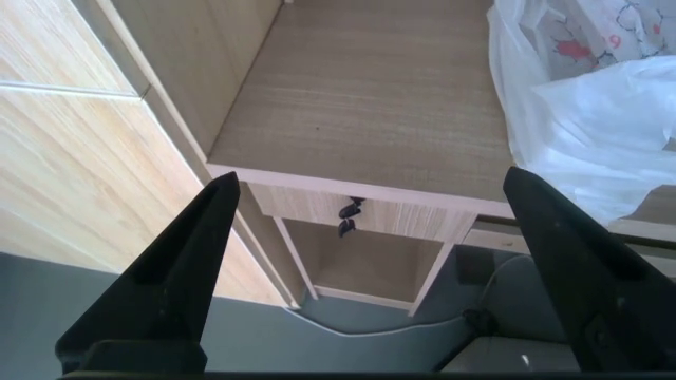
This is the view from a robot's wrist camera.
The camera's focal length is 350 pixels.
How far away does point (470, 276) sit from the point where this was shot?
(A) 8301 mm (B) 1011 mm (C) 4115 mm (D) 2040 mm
(B)
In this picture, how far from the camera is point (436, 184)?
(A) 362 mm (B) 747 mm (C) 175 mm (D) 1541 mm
(A)
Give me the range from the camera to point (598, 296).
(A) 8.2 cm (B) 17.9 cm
(A)
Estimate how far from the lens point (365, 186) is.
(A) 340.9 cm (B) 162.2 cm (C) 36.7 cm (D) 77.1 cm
(C)
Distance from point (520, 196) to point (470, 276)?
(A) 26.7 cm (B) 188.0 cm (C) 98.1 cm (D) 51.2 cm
(C)
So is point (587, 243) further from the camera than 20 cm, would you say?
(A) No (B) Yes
(A)
